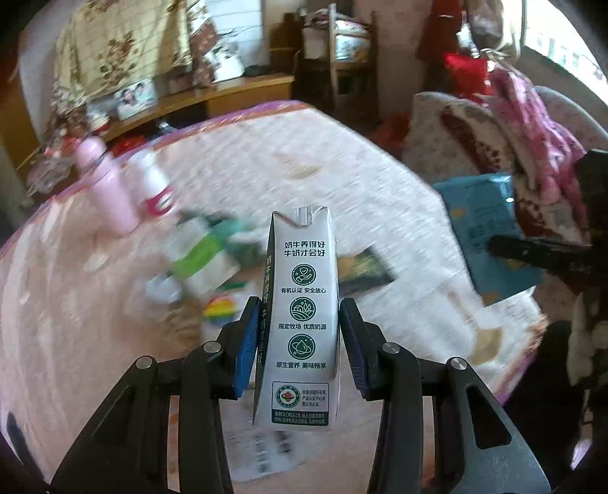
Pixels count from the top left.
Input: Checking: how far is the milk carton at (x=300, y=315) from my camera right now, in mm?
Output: About 102 mm.
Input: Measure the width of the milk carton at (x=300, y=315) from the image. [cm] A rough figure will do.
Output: Close to 3 cm.
